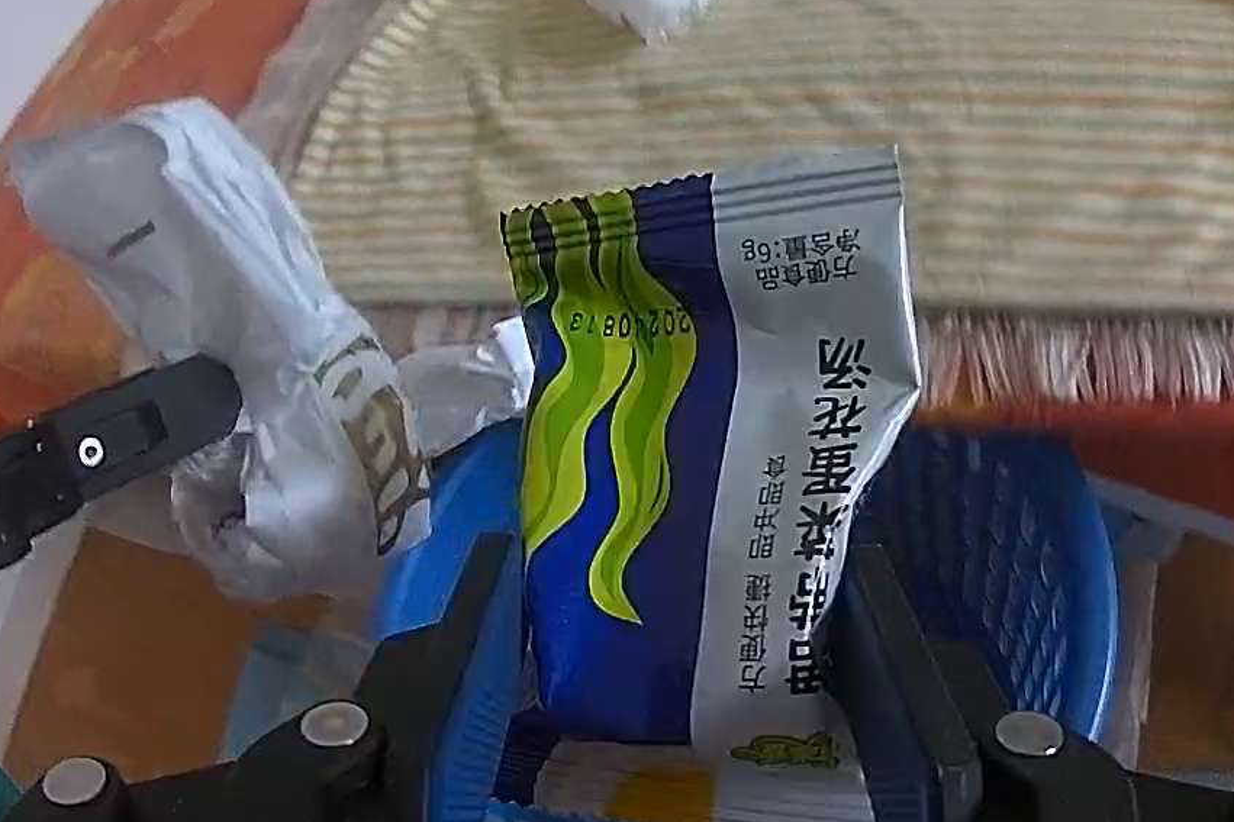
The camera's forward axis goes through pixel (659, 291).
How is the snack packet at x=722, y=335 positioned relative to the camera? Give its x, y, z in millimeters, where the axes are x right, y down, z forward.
7, 1, 122

